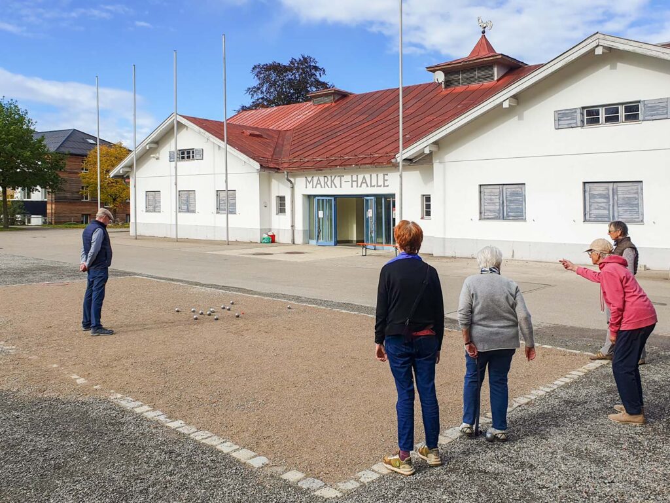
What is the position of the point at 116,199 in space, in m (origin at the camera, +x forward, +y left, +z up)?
(53.66, 19.13, 4.55)

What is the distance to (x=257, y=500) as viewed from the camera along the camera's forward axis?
3.80m

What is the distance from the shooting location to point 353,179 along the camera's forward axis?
25219 mm

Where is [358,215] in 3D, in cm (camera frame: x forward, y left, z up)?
(2955, -115, 172)

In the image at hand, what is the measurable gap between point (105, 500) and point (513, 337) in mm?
3040

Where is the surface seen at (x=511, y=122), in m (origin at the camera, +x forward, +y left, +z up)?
(19.44, -5.60, 4.07)

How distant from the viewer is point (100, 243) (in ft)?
29.3

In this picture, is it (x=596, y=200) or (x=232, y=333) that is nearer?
(x=232, y=333)

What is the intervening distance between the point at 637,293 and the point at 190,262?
16.5m

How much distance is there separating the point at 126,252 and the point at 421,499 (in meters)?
22.4

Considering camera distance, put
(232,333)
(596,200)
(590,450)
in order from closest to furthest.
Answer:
(590,450) < (232,333) < (596,200)

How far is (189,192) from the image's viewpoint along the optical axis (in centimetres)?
3241

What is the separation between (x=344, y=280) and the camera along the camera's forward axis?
1549 cm

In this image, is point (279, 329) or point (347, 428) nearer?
point (347, 428)

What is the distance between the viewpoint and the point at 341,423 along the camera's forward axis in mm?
5203

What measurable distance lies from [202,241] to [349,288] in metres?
18.2

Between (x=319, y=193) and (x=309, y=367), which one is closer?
(x=309, y=367)

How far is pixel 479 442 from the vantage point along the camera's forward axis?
4.78 m

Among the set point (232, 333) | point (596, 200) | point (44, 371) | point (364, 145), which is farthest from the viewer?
point (364, 145)

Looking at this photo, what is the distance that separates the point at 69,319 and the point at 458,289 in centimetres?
808

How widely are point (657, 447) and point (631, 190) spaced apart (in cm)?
1415

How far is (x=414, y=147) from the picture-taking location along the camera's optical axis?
21.3 m

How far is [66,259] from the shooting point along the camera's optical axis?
69.4ft
